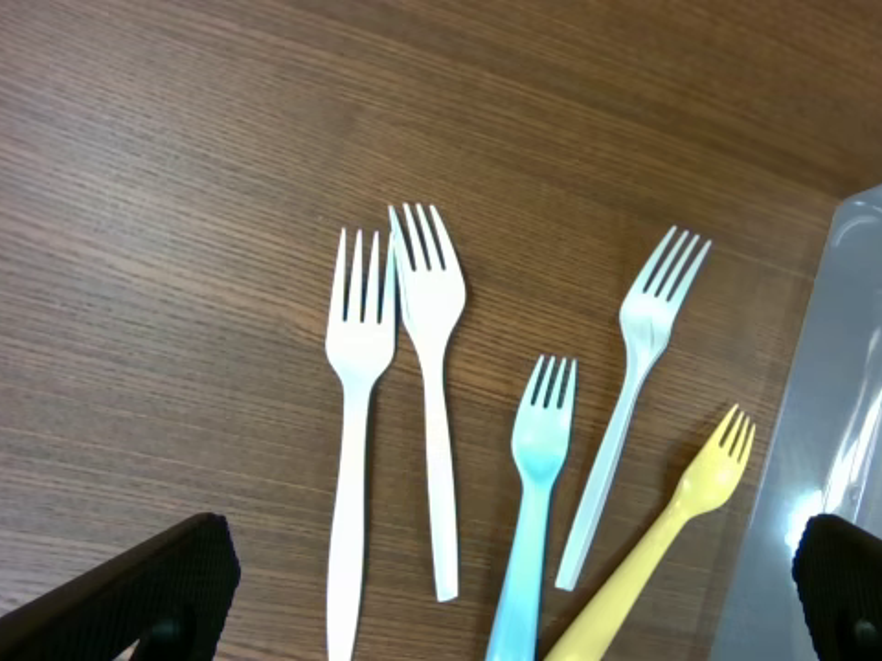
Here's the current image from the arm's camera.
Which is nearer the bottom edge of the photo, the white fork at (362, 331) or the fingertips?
The fingertips
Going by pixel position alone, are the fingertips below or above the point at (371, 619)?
Above
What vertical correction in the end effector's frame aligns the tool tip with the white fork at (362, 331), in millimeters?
Down: 34 mm
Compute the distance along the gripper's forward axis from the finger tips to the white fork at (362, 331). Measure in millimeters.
147 mm
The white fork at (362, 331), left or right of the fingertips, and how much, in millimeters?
Left: 64 mm
